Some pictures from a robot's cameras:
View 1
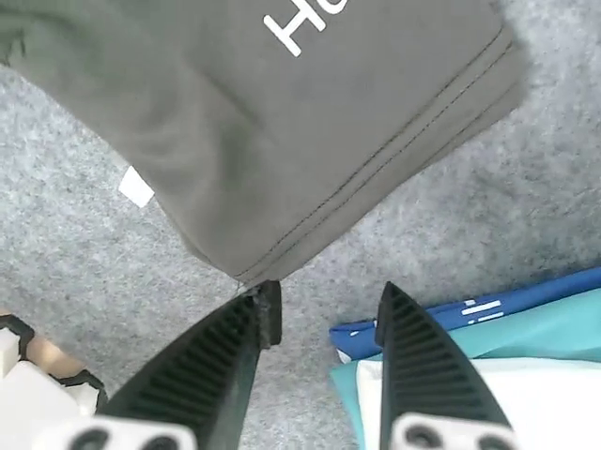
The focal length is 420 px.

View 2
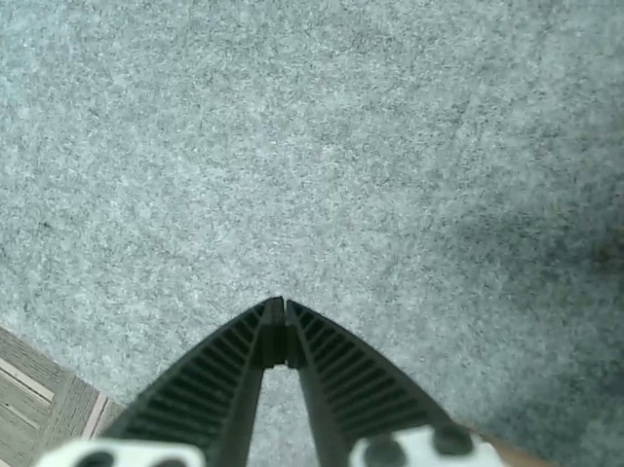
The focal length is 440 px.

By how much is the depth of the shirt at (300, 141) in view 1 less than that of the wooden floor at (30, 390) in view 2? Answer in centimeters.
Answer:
90.5 cm.
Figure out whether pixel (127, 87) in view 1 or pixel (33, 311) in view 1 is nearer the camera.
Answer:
Pixel (127, 87) in view 1.
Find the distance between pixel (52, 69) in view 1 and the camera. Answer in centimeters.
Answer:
About 18.2 cm.
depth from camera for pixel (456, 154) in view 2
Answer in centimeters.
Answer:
About 22.9 cm.
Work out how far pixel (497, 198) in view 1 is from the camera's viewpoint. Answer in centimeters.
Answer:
About 20.5 cm.
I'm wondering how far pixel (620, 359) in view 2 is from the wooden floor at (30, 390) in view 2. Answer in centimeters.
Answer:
About 127.1 cm.
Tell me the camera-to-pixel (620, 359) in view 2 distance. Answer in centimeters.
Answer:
About 20.7 cm.
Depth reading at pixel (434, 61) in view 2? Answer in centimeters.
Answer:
About 23.3 cm.
